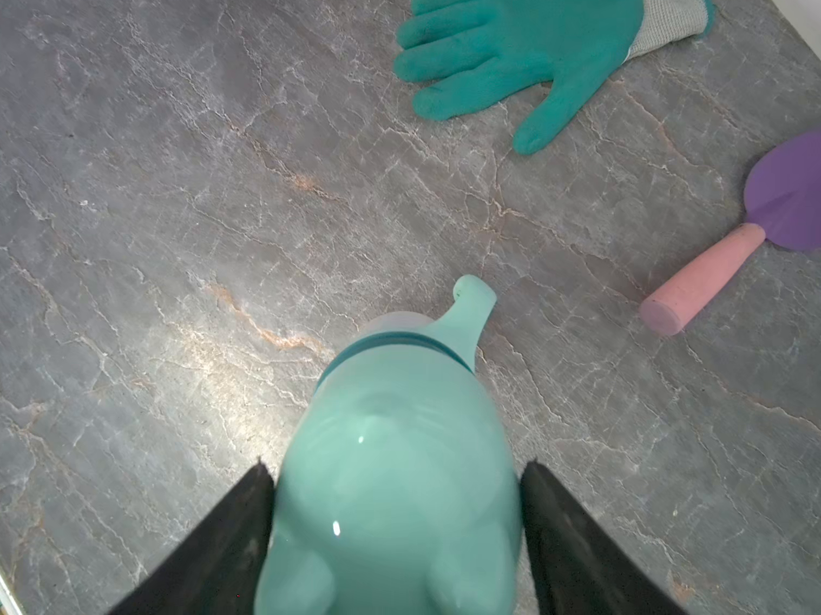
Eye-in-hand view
what correction lines the end effector up with the glove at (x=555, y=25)? horizontal and vertical
(Unit: mm) Digits only. Use signs: + is right and up. (114, 125)
how far forward along the gripper's axis is the glove relative to the finger tips
(Unit: mm) Digits only. 251
